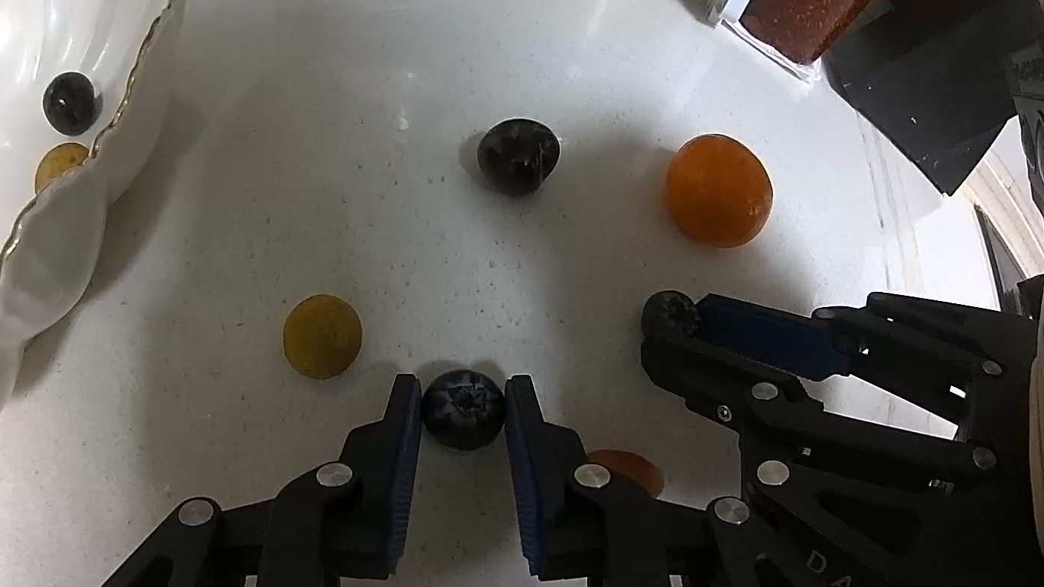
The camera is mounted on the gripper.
How wide must the gripper open to fit around the blueberry @ 461,403? Answer: 2.2 cm or so.
What is the depth value of the blueberry @ 461,403? Answer: 11.4 cm or so.
